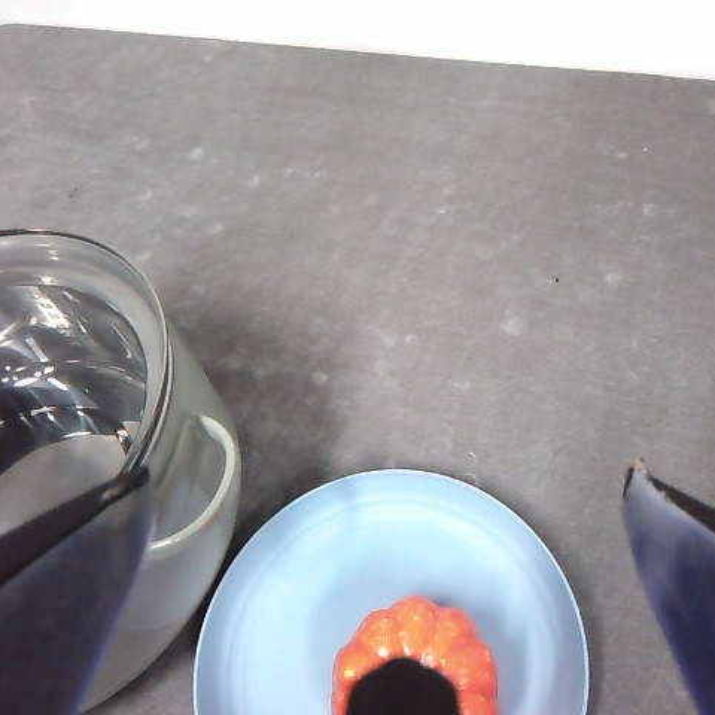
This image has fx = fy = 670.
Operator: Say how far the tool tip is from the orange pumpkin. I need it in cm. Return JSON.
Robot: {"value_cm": 20.8}
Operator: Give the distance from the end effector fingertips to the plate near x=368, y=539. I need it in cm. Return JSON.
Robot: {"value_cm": 27.8}
